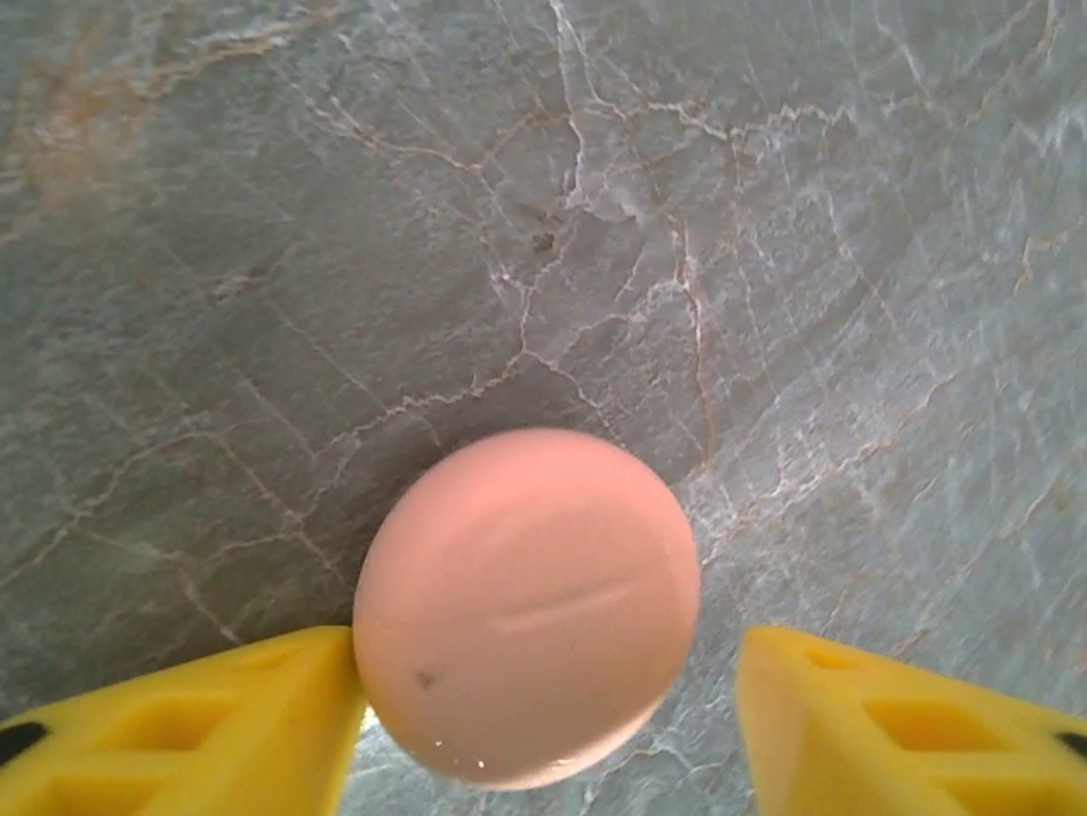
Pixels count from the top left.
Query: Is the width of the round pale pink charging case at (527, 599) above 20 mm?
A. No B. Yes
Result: B. Yes
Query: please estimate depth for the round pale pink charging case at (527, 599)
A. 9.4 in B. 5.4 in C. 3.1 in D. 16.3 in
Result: C. 3.1 in
